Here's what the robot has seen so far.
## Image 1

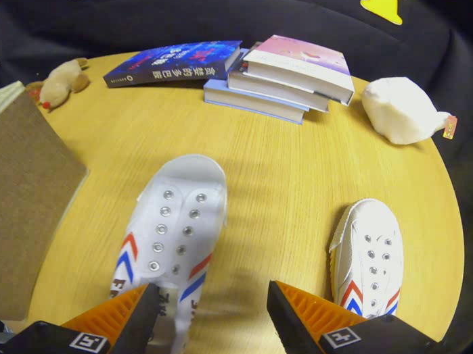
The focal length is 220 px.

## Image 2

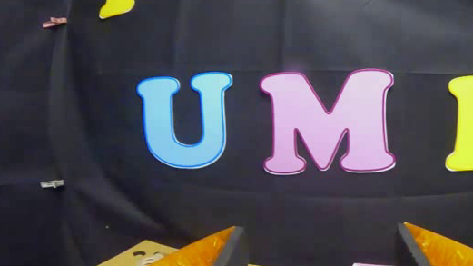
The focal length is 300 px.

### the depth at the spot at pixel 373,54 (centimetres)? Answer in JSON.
{"estimate_cm": 72.8}

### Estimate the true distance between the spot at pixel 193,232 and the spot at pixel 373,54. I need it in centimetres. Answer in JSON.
{"estimate_cm": 87.7}

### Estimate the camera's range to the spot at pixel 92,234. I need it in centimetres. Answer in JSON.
{"estimate_cm": 113.8}

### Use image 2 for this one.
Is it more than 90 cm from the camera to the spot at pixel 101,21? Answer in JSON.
{"estimate": true}

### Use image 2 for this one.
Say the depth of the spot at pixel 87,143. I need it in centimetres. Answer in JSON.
{"estimate_cm": 116.3}

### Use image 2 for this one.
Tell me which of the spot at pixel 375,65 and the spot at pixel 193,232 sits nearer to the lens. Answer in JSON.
{"estimate": "spot at pixel 375,65"}

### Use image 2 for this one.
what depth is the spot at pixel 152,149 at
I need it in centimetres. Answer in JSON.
{"estimate_cm": 101.3}

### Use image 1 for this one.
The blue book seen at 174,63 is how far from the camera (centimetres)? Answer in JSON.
{"estimate_cm": 33.7}

